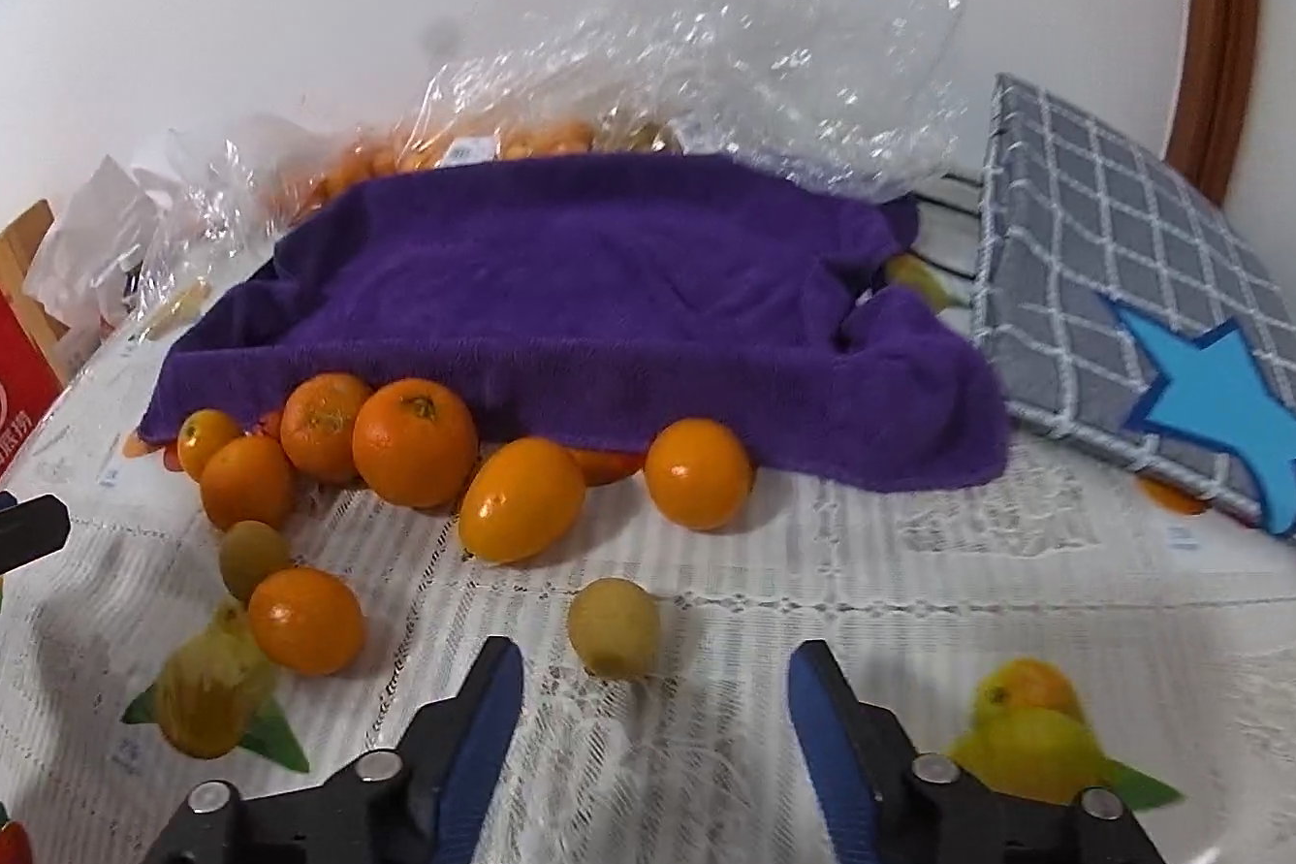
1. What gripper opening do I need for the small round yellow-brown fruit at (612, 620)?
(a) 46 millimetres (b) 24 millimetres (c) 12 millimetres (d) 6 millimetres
b
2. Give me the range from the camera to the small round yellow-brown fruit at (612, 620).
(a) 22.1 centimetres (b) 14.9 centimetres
b
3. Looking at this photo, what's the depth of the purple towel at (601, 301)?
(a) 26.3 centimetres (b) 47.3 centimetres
a
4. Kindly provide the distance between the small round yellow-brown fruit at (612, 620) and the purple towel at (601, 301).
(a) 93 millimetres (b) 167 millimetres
b
